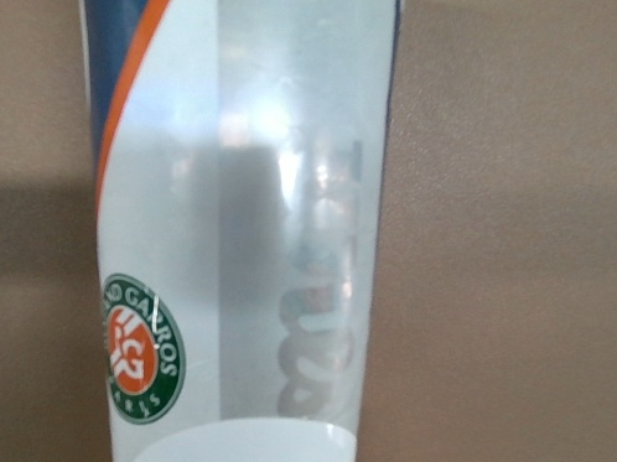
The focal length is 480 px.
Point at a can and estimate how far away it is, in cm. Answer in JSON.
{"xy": [243, 280], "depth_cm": 8.7}
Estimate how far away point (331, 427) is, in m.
0.10
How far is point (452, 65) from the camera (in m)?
0.15
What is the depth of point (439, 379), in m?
0.18
